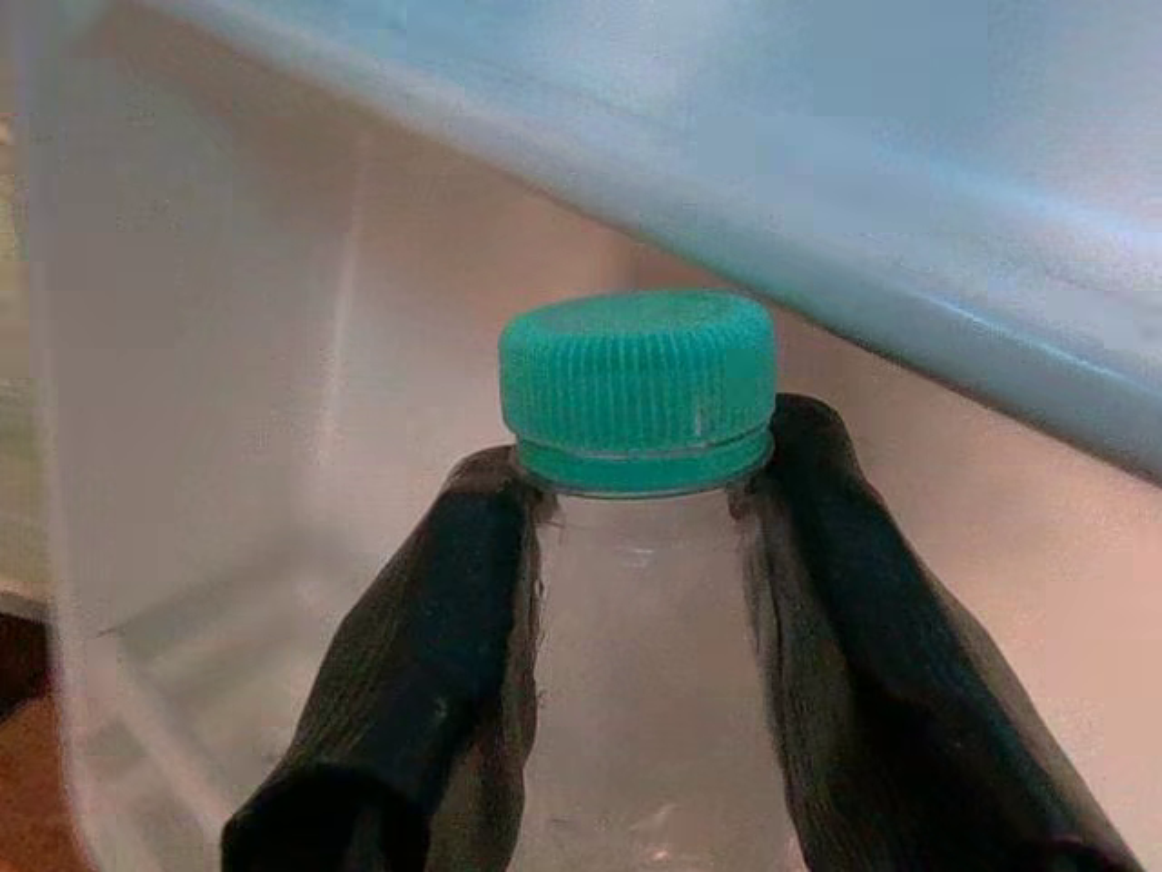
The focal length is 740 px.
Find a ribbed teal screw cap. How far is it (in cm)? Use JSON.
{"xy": [636, 395], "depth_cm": 7.0}
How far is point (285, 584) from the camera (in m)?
0.259
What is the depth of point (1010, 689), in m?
0.063
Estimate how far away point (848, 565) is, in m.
0.064
